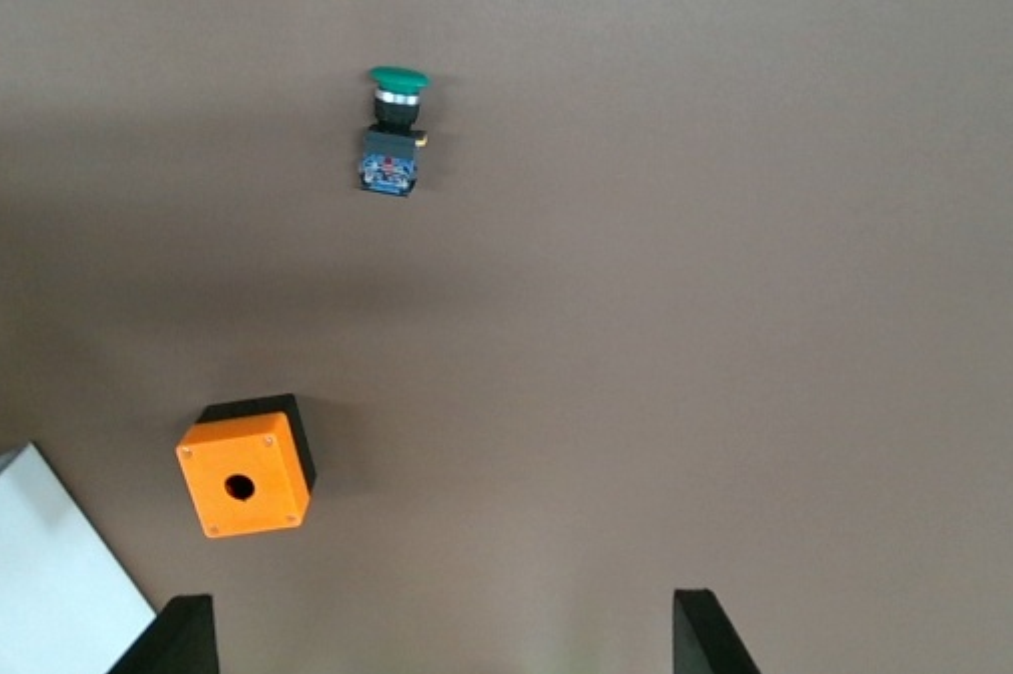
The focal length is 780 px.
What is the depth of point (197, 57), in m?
0.504
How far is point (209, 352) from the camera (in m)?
0.579
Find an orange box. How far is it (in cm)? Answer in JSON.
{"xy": [243, 454], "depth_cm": 54.0}
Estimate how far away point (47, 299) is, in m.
0.562
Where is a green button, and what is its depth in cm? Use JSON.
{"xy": [396, 79], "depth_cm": 48.7}
